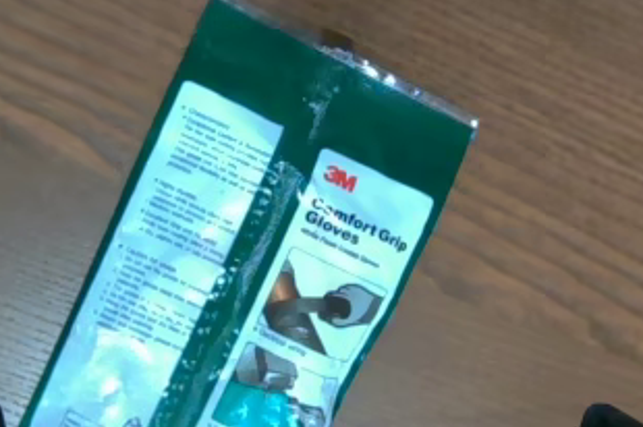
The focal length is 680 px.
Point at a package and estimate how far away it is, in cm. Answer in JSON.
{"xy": [291, 179], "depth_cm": 30.6}
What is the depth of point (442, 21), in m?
0.322
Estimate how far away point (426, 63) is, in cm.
32.2
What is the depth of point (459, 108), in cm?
32.5
